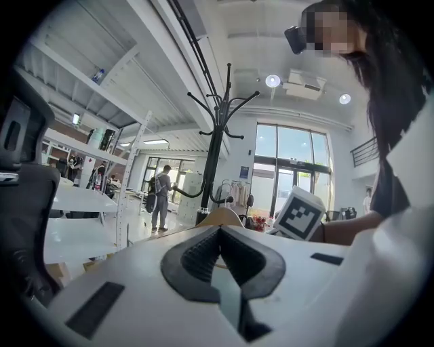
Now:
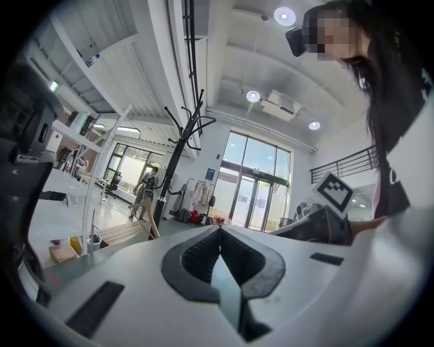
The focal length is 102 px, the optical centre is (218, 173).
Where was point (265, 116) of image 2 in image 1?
[290, 99]
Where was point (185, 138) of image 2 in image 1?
[222, 124]
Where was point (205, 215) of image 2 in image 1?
[245, 216]
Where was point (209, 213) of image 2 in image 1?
[248, 214]
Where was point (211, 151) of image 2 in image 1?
[242, 148]
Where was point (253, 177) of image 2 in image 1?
[291, 169]
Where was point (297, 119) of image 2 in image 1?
[324, 96]
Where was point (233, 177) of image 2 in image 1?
[269, 173]
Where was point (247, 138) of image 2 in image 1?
[276, 127]
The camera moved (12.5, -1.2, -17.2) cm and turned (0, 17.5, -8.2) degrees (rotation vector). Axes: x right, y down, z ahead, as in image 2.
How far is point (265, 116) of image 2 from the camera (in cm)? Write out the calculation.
Match in image 1: (290, 99)
Lens distortion: too large to triangulate
Estimated depth ≈ 445.6 cm
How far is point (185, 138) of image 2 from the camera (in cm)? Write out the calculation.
Match in image 1: (222, 124)
Lens distortion: small
Without the rotation = (222, 124) rotated by (0, -17.5, 8.2) degrees = (198, 122)
Shift in y = 122 - 138 = -16 px
Pixels from centre = 122 - 173 = -51 px
Depth = (focal length · move down - pixels from centre · move ahead) / shift = (102 · (-1.2) - (-51) · (-17.2)) / (-16) = (-122.4 - 877.2) / (-16) = -999.6 / (-16) = 62.5 cm
